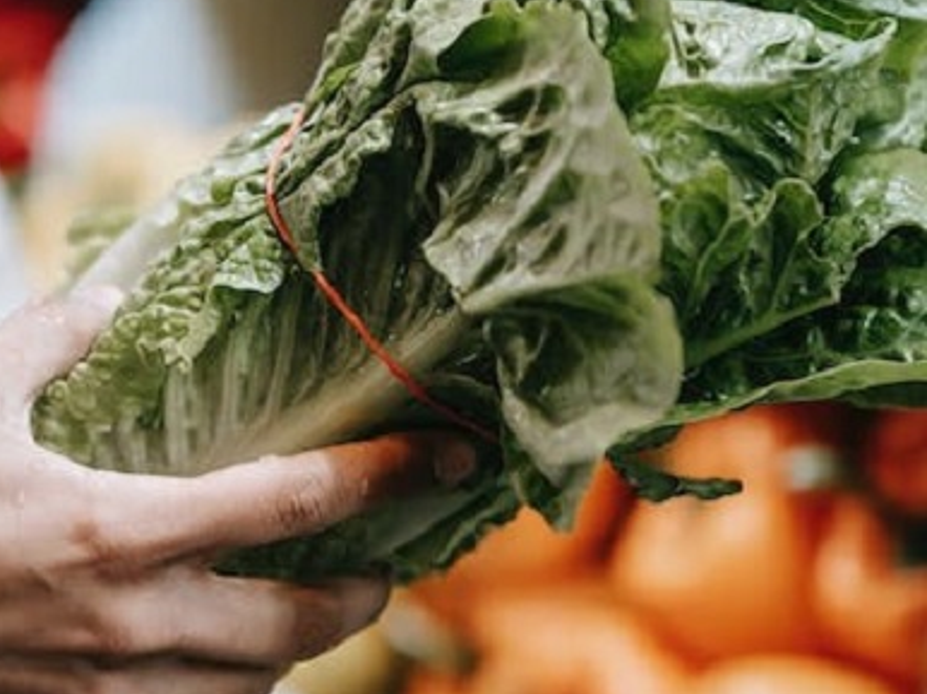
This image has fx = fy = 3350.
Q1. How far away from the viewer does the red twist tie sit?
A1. 94.1 cm

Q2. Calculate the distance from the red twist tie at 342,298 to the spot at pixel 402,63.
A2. 7.3 cm

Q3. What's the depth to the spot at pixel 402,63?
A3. 91.0 cm

